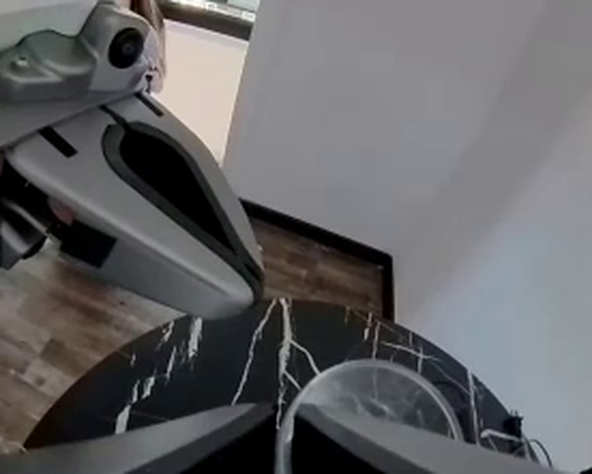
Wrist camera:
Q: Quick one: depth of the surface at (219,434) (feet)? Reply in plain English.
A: The surface at (219,434) is at a depth of 0.3 feet.
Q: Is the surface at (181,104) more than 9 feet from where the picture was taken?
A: nope
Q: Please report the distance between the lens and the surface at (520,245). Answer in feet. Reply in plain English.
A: The surface at (520,245) is at a depth of 2.7 feet.
